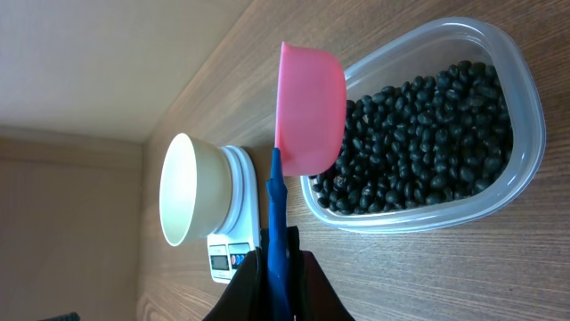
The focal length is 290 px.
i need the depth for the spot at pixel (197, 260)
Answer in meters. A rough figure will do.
0.61 meters
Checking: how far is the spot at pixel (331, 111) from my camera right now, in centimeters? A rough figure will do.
14 centimeters
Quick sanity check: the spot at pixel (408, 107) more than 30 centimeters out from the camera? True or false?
False
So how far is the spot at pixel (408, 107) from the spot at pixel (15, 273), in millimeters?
1188 millimeters
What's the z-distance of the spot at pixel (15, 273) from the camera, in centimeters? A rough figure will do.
88 centimeters
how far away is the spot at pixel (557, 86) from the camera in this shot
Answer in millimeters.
178 millimeters
